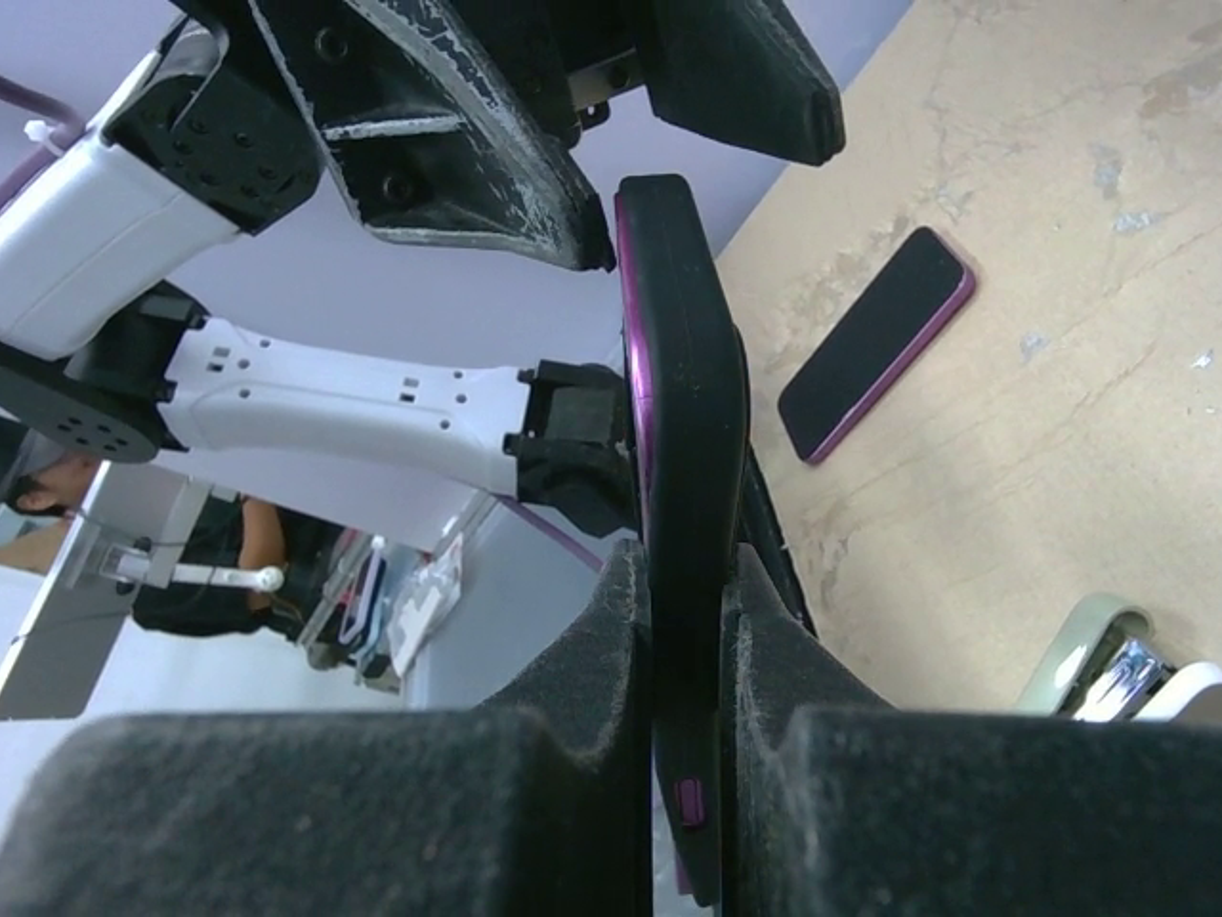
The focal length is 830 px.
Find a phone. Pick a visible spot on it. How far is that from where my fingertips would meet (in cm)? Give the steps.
Where the fingertips would meet: pixel (690, 557), depth: about 15.0 cm
Phone: pixel (923, 285), depth: about 46.4 cm
Forward = object depth - fingertip depth = 46.4 - 15.0 = 31.4 cm
Right of the fingertips: about 12.7 cm
Down from the fingertips: about -12.0 cm
Total distance = sqrt(forward^2 + right^2 + down^2) = sqrt(31.4^2 + 12.7^2 + (-12.0)^2) = 35.9 cm
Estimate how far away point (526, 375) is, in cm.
48.5
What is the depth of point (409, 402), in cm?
46.5
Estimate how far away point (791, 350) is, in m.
0.57
